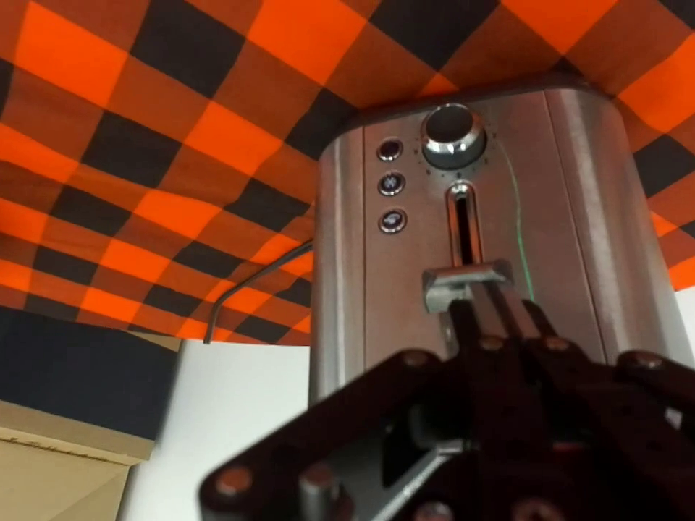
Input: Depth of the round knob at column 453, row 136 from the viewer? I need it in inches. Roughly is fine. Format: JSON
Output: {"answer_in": 8}
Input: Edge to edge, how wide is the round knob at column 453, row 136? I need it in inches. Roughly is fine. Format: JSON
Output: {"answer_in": 1}
